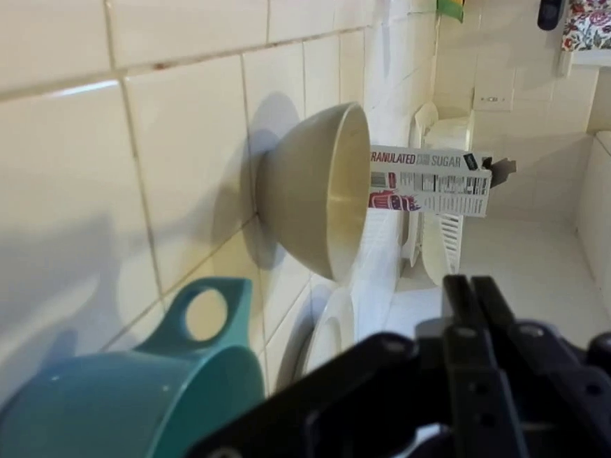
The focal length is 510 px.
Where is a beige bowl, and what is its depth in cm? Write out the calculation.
Position in the image: (313, 175)
Edges: (311, 270), (314, 115)
Size in pixels = sqrt((314 - 311)^2 + (270 - 115)^2) = 155 px
Actual size: about 9.9 cm
Distance = focal length * actual size / size in pixels = 510 * 9.9 / 155 = 32.6 cm
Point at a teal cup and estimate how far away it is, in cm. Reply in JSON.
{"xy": [105, 419], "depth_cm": 15.3}
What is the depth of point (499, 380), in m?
0.100
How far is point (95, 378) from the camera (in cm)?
16.9
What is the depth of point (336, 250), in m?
0.394
